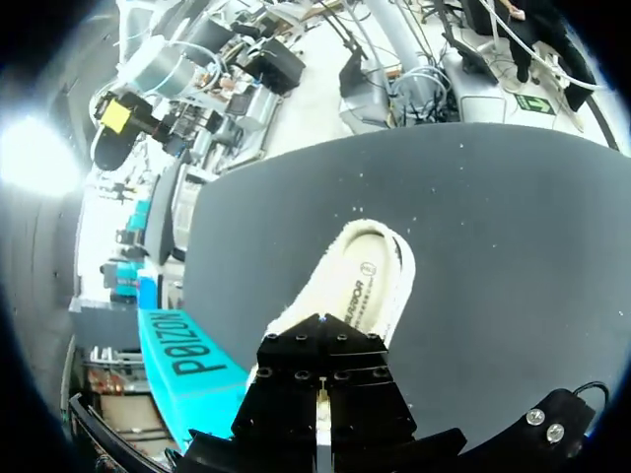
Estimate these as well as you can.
<question>Estimate how far from the lens point 199,164 is.</question>
<answer>258.1 cm</answer>
<question>Can you see whether point 347,169 or point 413,135 is farther from the camera?</question>
<answer>Point 347,169</answer>
<question>which is deeper point 315,142 or point 297,349</question>
<answer>Point 315,142</answer>
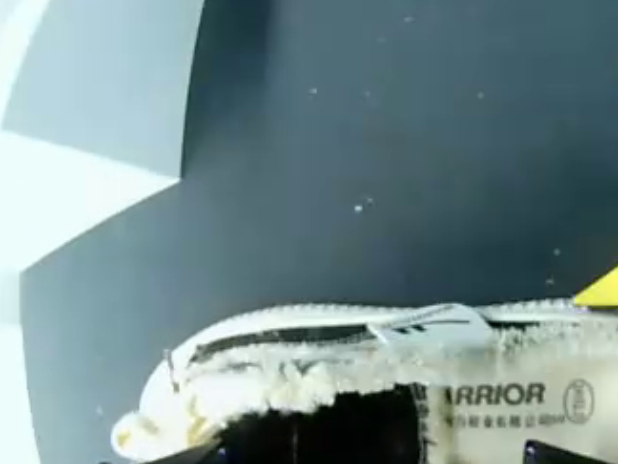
<question>Estimate how far from the lens point 107,296 is.</question>
<answer>31.3 cm</answer>
<question>Can you see whether point 422,191 or point 227,94 is farther from the camera?</question>
<answer>Point 227,94</answer>
<question>which is deeper point 82,188 or point 348,270</question>
<answer>Point 82,188</answer>
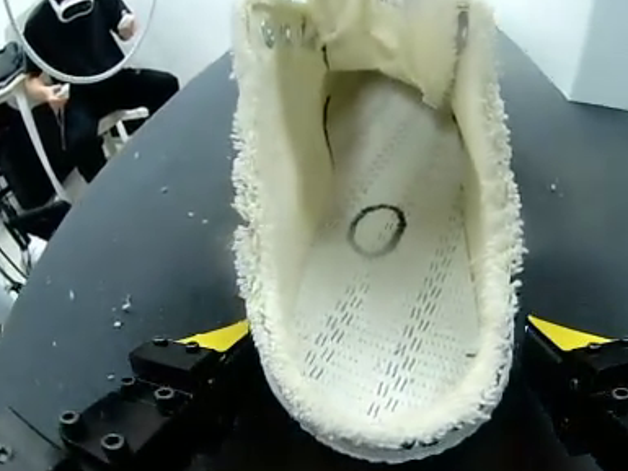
<question>Estimate how far from the lens point 550,222 is.</question>
<answer>13.9 cm</answer>
<question>Can you see whether point 395,228 or point 584,170 is farther from the camera?</question>
<answer>Point 584,170</answer>
<question>which is deeper point 617,82 or point 160,303</question>
<answer>Point 617,82</answer>
